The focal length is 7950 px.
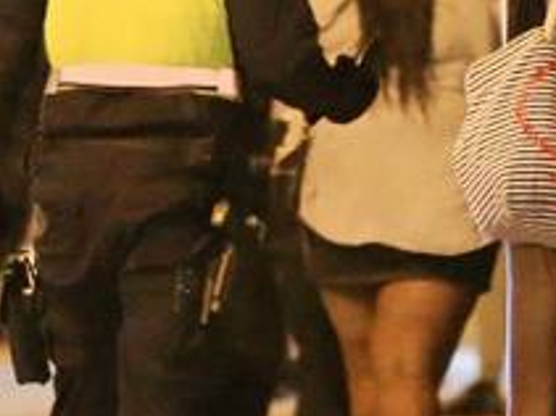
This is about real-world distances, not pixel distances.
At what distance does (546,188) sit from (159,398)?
3.19 feet

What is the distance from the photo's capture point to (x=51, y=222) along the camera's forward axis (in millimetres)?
16236

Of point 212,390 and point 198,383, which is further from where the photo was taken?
point 212,390

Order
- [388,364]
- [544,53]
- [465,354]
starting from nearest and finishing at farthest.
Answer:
[544,53], [388,364], [465,354]

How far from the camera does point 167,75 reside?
52.8ft

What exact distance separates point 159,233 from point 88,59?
15.2 inches

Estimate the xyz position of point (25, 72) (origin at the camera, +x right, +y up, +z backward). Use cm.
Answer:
(-53, 28, -1664)

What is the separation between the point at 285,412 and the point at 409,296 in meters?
12.5

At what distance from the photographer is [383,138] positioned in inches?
778

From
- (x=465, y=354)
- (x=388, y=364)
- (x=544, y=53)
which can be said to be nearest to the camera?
(x=544, y=53)

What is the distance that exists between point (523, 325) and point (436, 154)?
3.44 meters

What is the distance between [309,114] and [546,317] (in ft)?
2.13

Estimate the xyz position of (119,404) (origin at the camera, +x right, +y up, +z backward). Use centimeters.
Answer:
(-32, -40, -1633)

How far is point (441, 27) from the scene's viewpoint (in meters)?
19.6

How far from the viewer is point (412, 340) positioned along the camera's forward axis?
1947 cm

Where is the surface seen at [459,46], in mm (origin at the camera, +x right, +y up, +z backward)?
(449, 400, -19633)

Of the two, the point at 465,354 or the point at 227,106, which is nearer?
the point at 227,106

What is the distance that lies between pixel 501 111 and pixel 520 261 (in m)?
0.40

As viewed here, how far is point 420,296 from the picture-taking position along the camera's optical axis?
19.6 metres

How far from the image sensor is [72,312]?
16330 mm

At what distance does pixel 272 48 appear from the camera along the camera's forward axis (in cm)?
1598

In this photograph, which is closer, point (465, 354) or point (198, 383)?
point (198, 383)

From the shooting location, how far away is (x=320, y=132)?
20.1m
